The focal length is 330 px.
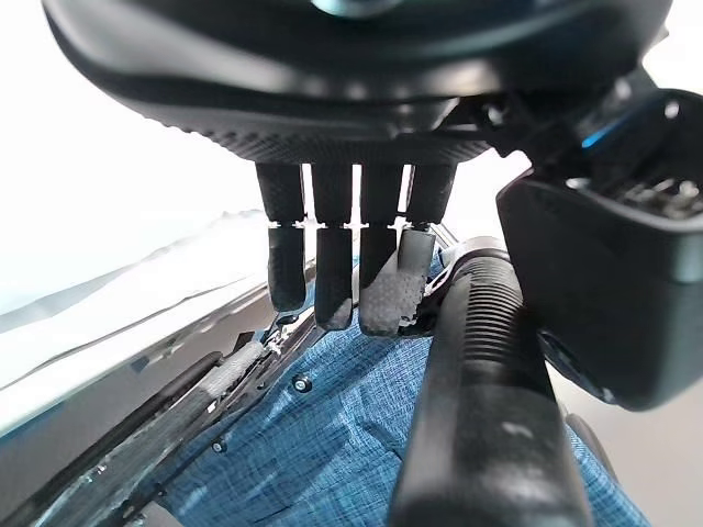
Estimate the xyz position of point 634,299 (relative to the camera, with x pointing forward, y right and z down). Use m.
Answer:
(0.054, 0.043, 0.004)

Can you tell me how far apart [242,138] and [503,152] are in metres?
0.052

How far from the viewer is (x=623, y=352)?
0.201 feet

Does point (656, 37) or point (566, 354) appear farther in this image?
point (566, 354)

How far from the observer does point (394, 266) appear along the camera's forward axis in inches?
4.31

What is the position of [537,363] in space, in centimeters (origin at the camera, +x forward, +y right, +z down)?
(6.5, 3.3, 1.7)

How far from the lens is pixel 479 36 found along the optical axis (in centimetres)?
4.6

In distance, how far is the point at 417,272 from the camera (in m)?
0.110

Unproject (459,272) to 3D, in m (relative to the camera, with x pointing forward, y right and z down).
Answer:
(0.112, 0.031, -0.001)

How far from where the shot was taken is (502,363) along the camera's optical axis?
0.207ft

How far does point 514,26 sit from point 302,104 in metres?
0.033

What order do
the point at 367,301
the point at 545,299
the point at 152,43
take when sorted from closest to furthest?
1. the point at 152,43
2. the point at 545,299
3. the point at 367,301

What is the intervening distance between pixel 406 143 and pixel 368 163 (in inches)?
0.49

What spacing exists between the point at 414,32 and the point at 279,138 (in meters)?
0.034

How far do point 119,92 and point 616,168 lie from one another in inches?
3.24

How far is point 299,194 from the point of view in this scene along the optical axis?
4.51 inches

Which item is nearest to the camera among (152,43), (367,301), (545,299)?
(152,43)

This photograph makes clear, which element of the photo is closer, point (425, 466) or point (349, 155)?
point (425, 466)

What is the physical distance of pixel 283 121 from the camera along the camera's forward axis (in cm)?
6.0

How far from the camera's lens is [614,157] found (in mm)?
54

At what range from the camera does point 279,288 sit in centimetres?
12.5

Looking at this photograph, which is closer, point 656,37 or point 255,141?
point 656,37

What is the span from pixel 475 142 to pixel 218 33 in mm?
49
